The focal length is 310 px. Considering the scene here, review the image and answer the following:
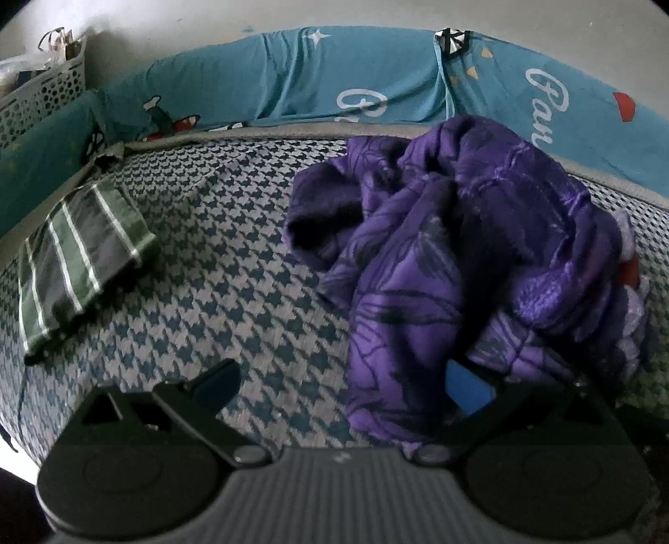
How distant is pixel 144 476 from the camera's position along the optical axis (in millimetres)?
46

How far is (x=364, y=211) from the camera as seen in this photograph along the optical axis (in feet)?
0.80

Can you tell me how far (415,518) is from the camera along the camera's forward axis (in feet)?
0.13

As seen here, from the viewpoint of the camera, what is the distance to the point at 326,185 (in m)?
0.29

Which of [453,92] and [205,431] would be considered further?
[453,92]

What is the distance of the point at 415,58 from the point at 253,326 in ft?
1.38

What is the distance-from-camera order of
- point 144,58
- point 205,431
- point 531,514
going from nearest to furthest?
point 531,514, point 205,431, point 144,58

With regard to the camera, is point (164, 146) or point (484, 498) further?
point (164, 146)

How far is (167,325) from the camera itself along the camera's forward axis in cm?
22.0

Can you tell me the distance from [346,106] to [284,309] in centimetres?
34.7

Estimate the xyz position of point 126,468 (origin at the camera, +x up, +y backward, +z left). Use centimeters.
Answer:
(-3.8, -4.6, 4.6)

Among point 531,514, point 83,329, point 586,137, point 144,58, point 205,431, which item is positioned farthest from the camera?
point 144,58

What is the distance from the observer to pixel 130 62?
1.468 feet

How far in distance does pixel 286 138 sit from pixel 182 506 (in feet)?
1.54

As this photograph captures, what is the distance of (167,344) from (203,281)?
0.07 metres

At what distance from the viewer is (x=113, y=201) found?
0.27 meters

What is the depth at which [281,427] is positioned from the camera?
171 mm

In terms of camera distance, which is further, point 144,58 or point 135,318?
point 144,58

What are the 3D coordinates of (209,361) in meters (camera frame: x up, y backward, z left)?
(-0.051, -0.201, 0.093)

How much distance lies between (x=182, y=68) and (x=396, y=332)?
0.58m

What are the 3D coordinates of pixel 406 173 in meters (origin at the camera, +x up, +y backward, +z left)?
(0.096, -0.244, -0.054)

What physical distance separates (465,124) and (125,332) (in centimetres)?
32.7

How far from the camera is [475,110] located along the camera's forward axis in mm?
371
